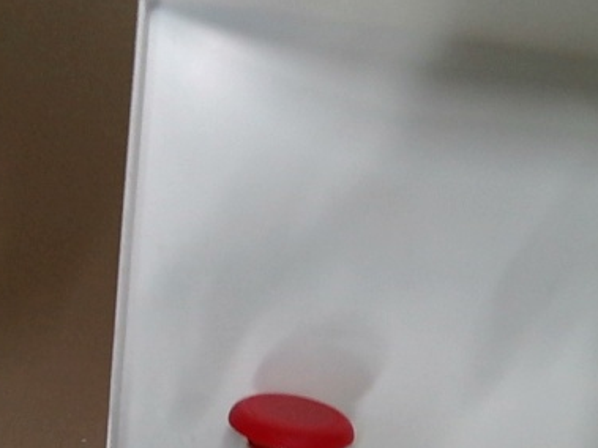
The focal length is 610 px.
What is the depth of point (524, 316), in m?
0.208
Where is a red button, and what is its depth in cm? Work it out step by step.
Pixel: (292, 429)
Opposite edges: (230, 419), (353, 439)
Size in the image = sqrt((353 - 230)^2 + (439 - 419)^2) = 125 px
Actual size ≈ 3.8 cm
Distance = focal length * actual size / size in the image = 610 * 3.8 / 125 = 18.5 cm
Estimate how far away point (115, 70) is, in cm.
33.2
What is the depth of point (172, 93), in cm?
19.3
